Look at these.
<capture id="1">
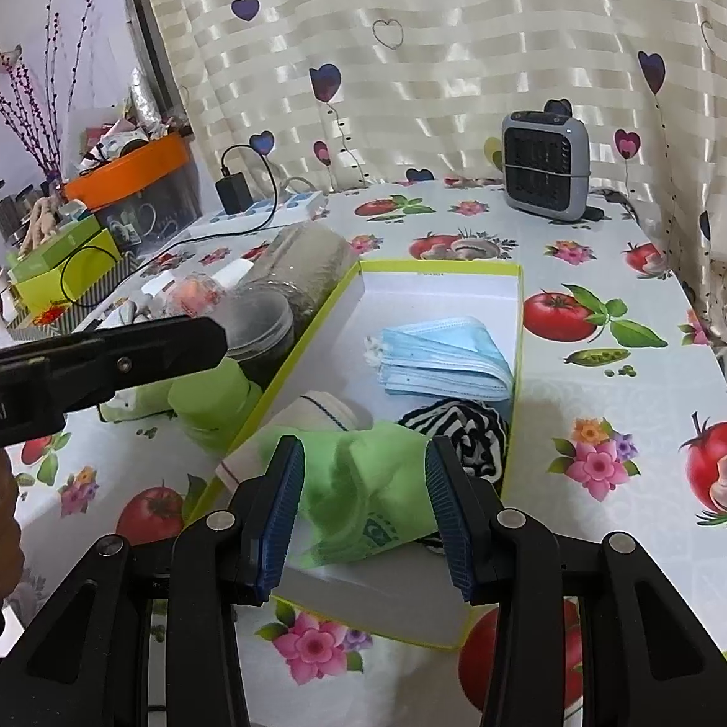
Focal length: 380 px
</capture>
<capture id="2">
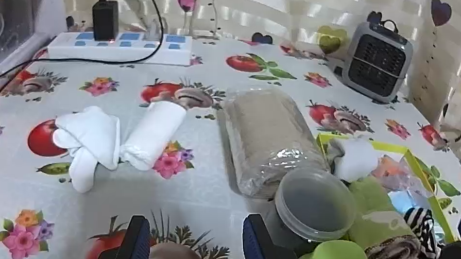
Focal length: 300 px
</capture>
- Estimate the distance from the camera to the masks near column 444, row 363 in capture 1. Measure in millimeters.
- 216 mm from the camera.
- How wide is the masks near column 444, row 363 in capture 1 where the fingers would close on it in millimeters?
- Just about 88 mm.
